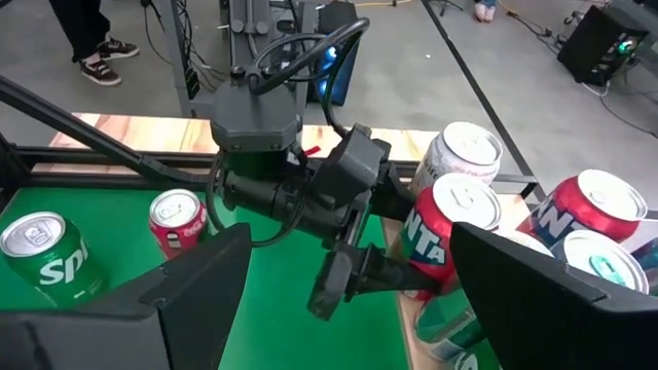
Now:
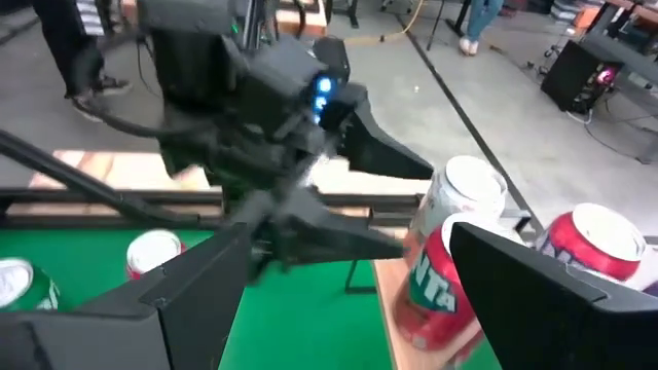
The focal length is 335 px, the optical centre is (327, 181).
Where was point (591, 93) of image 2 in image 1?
[610, 63]
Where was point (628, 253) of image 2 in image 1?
[629, 214]
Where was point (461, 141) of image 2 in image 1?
[470, 110]
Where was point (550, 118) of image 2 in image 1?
[564, 90]
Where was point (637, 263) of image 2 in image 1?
[637, 223]
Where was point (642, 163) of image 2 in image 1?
[656, 138]
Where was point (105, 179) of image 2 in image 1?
[123, 139]
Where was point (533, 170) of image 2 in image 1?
[542, 142]
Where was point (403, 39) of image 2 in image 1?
[416, 4]
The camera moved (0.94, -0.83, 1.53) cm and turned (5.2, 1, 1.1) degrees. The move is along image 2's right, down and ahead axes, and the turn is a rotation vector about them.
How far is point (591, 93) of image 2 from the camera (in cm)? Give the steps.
In image 1: (610, 63)
Lens distortion: small
Without the rotation = (610, 63) rotated by (-5.2, -1, -1.1) degrees = (591, 93)
Parallax in x = 591 - 591 = 0 px, too small to triangulate
Depth by eye: about 270.8 cm
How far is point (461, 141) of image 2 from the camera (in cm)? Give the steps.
In image 1: (470, 110)
Lens distortion: small
Without the rotation = (470, 110) rotated by (-5.2, -1, -1.1) degrees = (460, 139)
Parallax in y = 139 - 141 = -2 px, too small to triangulate
Depth by eye: about 234.4 cm
